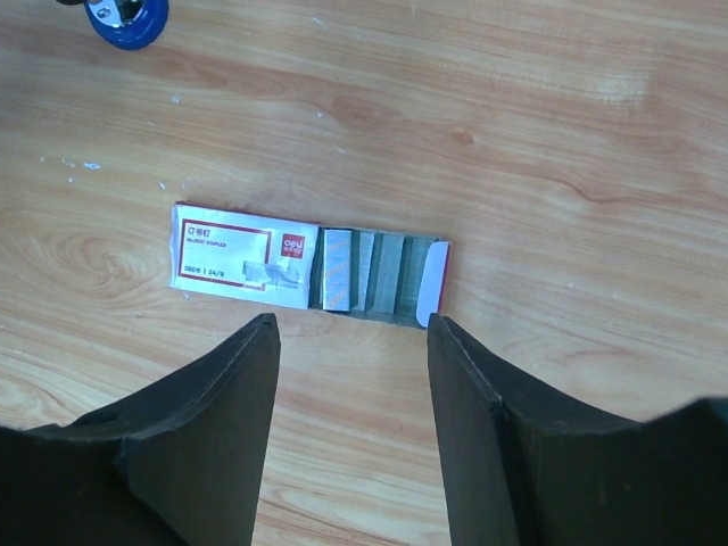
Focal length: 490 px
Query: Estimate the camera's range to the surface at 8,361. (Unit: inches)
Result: 9.9
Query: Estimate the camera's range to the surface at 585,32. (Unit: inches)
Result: 7.9
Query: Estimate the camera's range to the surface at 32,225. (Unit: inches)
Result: 9.5
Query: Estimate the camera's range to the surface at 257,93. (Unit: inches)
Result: 8.6
